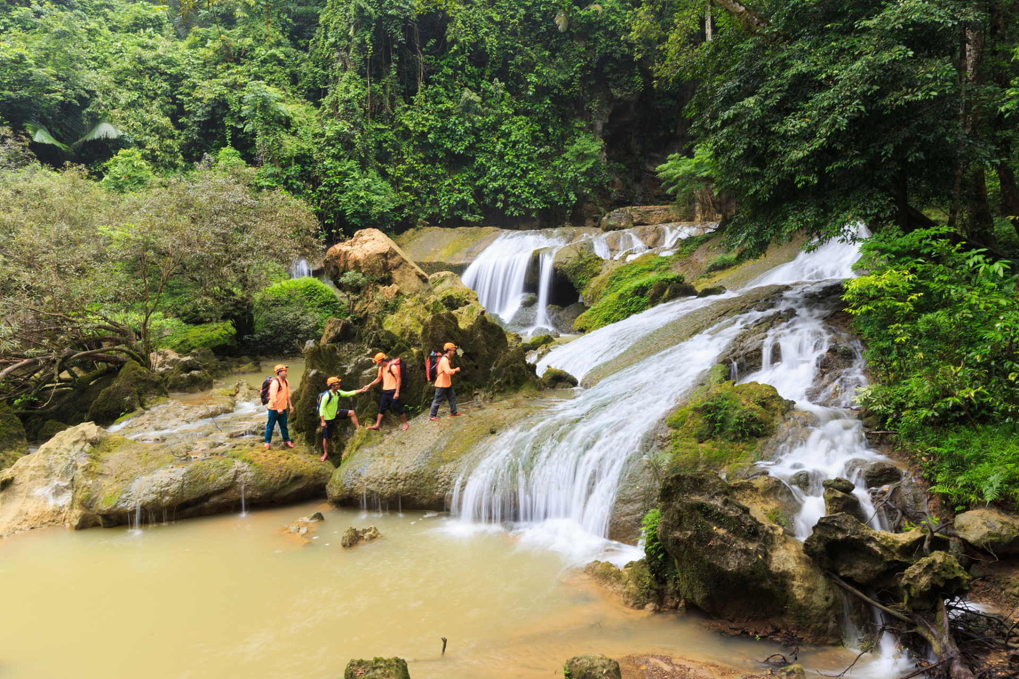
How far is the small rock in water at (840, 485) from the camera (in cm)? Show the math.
Edge pixels: (822, 481), (854, 489)
Physical span: about 36.3 cm
Span in the image = sqrt((854 - 822)^2 + (489 - 481)^2) = 33 px
Focal length: about 540 px
Depth = focal length * physical span / span in the image = 540 * 36.3 / 33 = 594.0 cm
